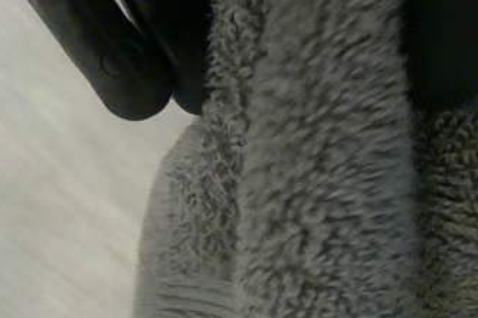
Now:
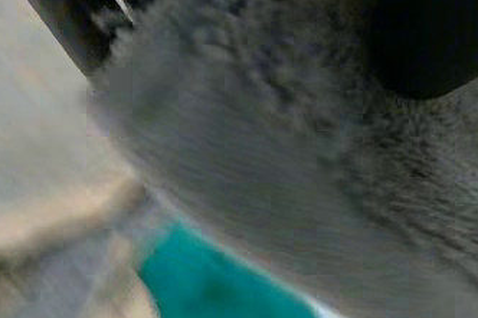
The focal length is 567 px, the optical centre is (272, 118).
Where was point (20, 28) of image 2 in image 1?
out of view
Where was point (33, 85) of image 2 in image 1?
out of view
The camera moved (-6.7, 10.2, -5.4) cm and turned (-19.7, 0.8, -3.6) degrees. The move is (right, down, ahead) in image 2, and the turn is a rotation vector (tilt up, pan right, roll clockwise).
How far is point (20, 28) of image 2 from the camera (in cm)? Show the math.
Same point in image 1: out of view, so can't triangulate
Estimated depth: about 55.4 cm
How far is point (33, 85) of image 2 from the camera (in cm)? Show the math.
Same point in image 1: out of view, so can't triangulate
Estimated depth: about 57.3 cm
